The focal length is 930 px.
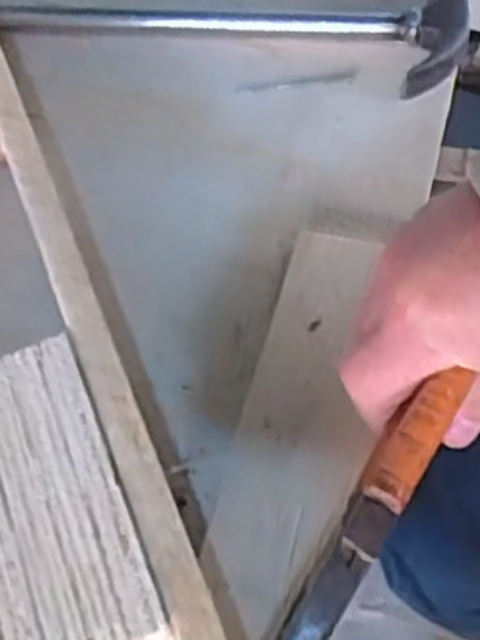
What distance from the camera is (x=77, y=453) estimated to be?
1.119 ft

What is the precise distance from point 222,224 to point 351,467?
0.156 meters

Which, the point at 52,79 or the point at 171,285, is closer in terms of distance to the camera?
the point at 171,285

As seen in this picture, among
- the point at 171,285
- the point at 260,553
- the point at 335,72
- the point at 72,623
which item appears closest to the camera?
the point at 72,623

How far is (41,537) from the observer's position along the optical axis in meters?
0.325

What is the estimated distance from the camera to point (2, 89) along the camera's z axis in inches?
17.45

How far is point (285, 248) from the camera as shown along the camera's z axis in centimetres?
47.2

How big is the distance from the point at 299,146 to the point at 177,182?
0.232 ft

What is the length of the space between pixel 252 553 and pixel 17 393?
11.1cm

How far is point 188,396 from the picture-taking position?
0.436m

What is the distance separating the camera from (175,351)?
44.8 cm

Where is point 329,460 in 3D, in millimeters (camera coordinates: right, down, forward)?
(37, 57, 387)

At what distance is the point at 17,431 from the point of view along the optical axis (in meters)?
0.347

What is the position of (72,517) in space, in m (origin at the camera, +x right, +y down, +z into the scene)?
(-0.056, 0.066, 0.328)

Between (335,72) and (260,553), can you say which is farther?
(335,72)

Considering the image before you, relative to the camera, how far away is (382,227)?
1.555 ft

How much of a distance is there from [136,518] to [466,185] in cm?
17.0

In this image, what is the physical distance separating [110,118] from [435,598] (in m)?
0.588

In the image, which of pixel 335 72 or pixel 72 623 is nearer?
pixel 72 623

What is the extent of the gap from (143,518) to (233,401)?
0.373 ft

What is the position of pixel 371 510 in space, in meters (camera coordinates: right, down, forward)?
(0.046, 0.065, 0.328)

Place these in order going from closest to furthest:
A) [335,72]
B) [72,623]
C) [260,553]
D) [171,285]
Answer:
[72,623] → [260,553] → [171,285] → [335,72]

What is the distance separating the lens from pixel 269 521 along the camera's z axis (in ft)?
1.253
